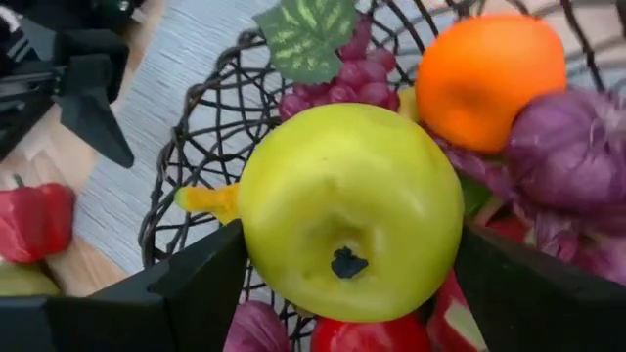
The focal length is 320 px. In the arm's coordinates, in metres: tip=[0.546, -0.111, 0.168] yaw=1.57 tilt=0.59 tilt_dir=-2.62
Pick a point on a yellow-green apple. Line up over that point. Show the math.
Yellow-green apple: at (349, 211)
Spot straight below the gripper: (344, 231)
Gap right in the image ~ 0.007 m
Gap up in the image ~ 0.006 m
Image right, in the arm's axes = (cos(yaw), sin(yaw)) = (cos(1.57), sin(1.57)) = (0.001, 1.000)
Image up, in the arm's axes = (-sin(yaw), cos(yaw)) = (-1.000, 0.001)
Move = gap right * image right + gap up * image up = 0.007 * (0.001, 1.000) + 0.006 * (-1.000, 0.001) = (-0.006, 0.007) m
Goal = tip + move = (0.546, -0.111) + (-0.006, 0.007) = (0.540, -0.104) m
Length of the move = sqrt((-0.006)**2 + 0.007**2) = 0.009 m
Lined up to begin with (within 0.02 m)? 0.009 < 0.02, so yes
